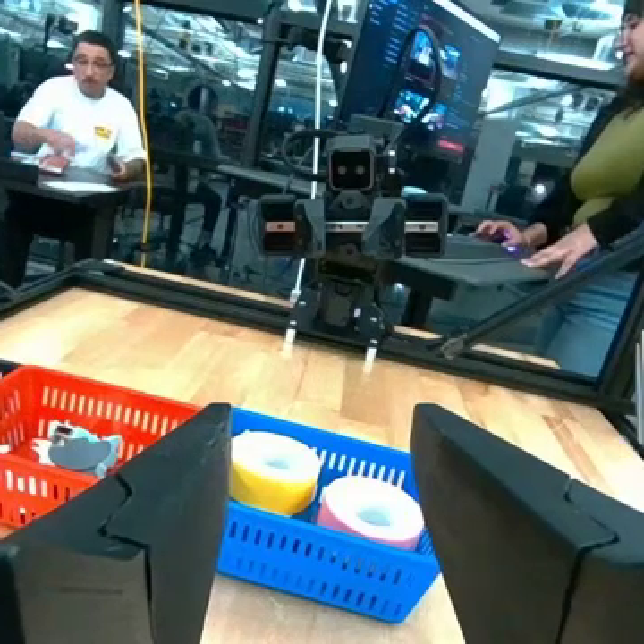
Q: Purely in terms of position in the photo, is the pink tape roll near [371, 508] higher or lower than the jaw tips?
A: lower
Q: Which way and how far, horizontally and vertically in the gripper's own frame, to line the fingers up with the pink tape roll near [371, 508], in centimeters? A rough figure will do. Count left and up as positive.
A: -5, -16
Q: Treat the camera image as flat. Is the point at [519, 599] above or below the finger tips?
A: below
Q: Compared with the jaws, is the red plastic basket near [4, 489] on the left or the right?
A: left
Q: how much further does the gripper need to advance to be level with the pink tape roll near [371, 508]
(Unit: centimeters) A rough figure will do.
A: 19
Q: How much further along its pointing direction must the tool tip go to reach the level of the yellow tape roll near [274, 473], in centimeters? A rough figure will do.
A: 21
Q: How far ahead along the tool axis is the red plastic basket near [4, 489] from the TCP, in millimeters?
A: 178
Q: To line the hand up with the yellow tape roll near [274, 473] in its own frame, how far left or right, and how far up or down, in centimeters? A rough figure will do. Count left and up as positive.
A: 1, -15
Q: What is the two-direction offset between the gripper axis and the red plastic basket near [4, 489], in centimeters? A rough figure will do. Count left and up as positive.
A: 16, -14
